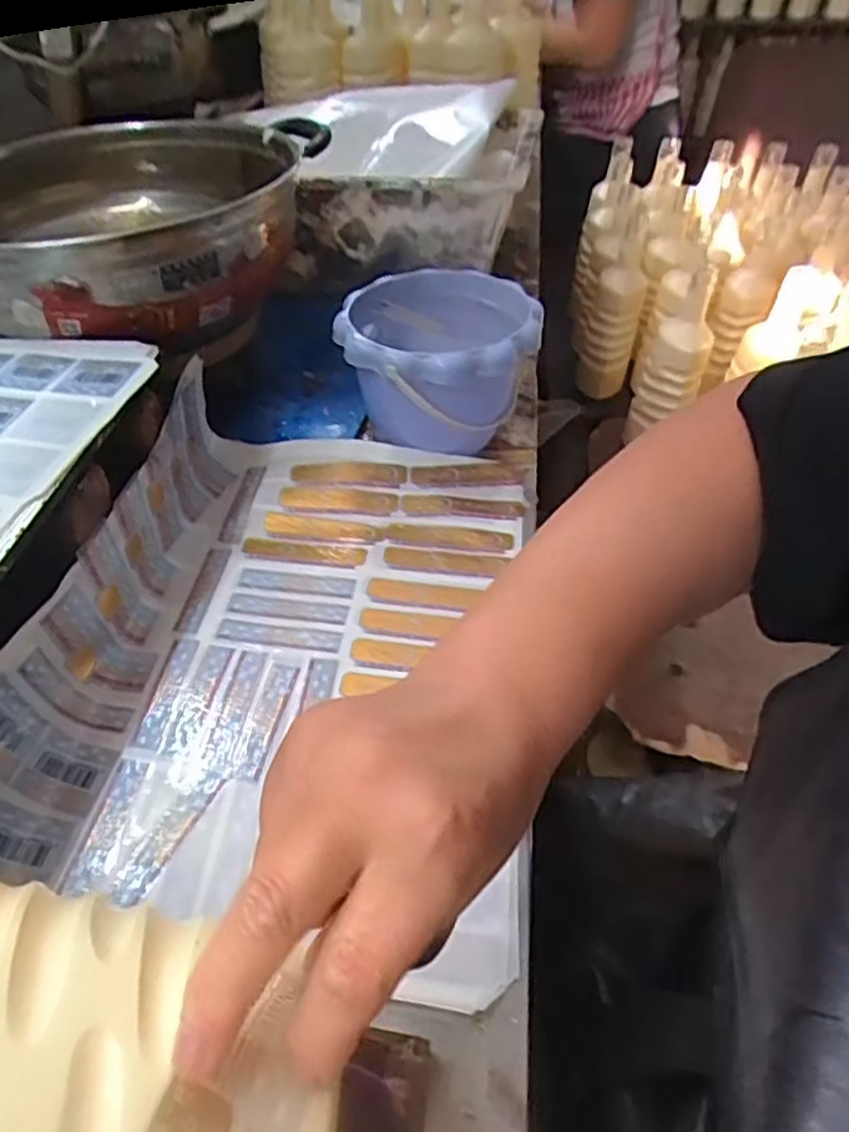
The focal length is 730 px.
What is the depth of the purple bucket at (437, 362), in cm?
60.3
